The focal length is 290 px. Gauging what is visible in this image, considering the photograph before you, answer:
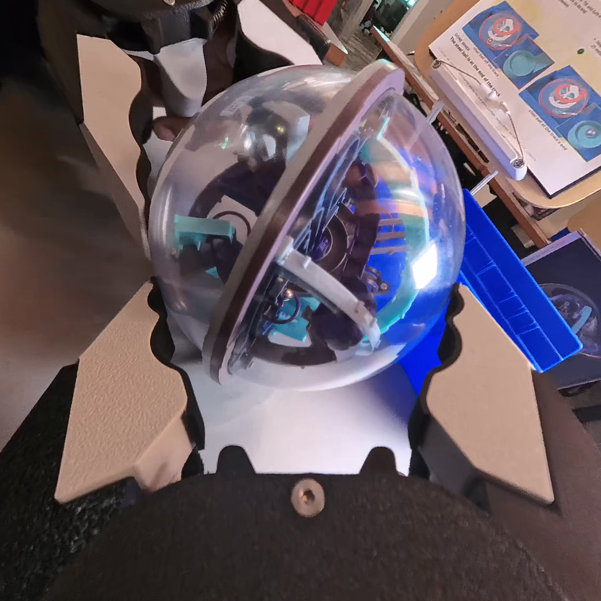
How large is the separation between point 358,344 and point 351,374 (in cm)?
1.7

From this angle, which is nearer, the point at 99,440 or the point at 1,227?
the point at 99,440

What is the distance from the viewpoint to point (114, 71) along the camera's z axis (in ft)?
0.444

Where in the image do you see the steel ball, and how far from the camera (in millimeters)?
(289, 293), 96 millimeters

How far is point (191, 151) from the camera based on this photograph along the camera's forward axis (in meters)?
0.104

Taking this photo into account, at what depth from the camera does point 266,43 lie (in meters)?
0.157

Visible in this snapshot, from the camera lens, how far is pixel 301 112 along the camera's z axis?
0.096 metres

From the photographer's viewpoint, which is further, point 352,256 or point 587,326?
point 587,326

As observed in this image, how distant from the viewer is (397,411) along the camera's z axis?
0.840ft

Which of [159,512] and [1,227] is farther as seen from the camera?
[1,227]

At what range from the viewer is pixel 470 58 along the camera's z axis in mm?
391

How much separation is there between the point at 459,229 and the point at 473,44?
469 millimetres

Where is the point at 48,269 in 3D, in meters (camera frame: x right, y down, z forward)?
(-0.140, -0.017, 0.165)

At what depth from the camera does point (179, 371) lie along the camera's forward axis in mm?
80

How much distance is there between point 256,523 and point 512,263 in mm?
433

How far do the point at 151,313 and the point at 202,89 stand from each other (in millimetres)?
156

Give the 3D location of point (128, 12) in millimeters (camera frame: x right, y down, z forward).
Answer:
(-79, -134, 135)

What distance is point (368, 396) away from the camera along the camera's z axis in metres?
0.246
